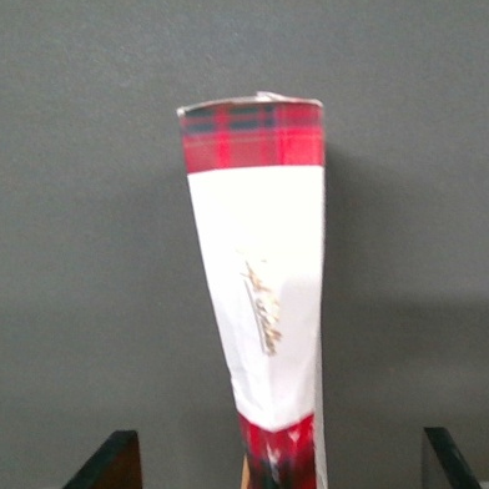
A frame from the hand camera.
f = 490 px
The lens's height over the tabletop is 237 millimeters.
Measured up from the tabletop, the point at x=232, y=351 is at 108 millimeters.
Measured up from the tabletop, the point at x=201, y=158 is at 106 millimeters.
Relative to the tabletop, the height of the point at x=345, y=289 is 0 millimeters.
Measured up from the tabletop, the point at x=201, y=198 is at 106 millimeters.
